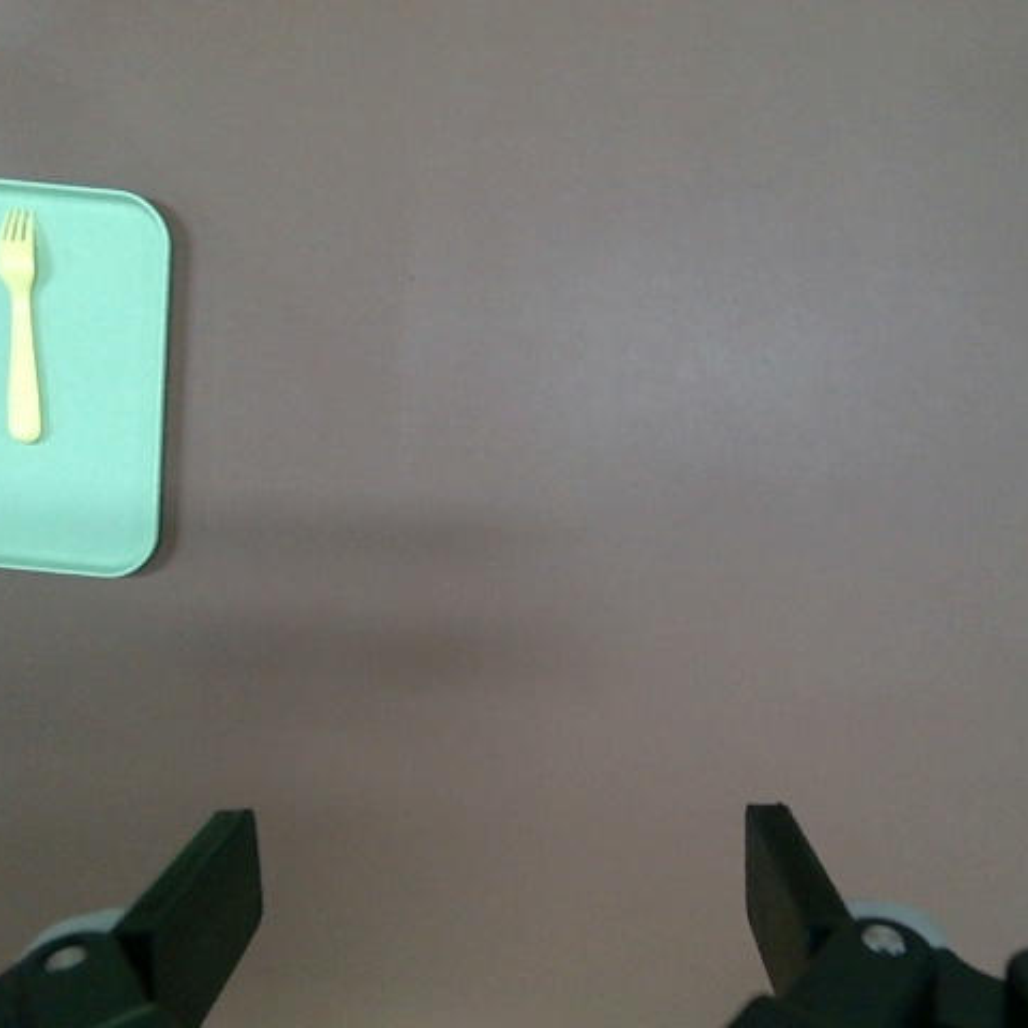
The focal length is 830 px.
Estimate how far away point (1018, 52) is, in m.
0.555
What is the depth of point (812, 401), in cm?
58.0
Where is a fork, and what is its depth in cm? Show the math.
Location: (20, 322)
Edge pixels: (13, 208), (22, 442)
Span in the image = √((22 - 13)² + (442 - 208)²) = 234 px
Actual span ≈ 15.9 cm
Distance from the camera = focal length · actual span / span in the image = 830 · 15.9 / 234 = 56.4 cm
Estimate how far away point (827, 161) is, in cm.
56.2
